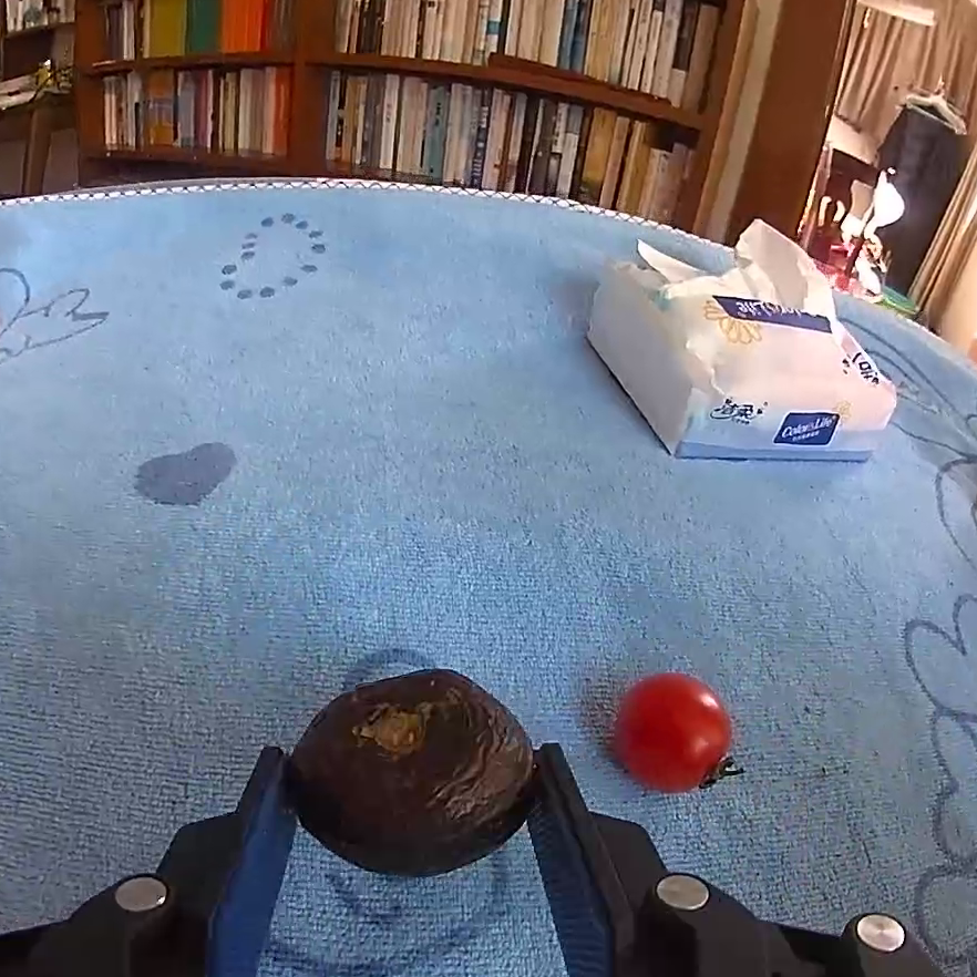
Would denying that the red cherry tomato at (674, 729) is to the right of the dark brown wrinkled fruit at (414, 771) be a mistake? -> yes
Counting pixel columns from the left edge, does the dark brown wrinkled fruit at (414, 771) sit in a higher-numbered column than the red cherry tomato at (674, 729)? -> no
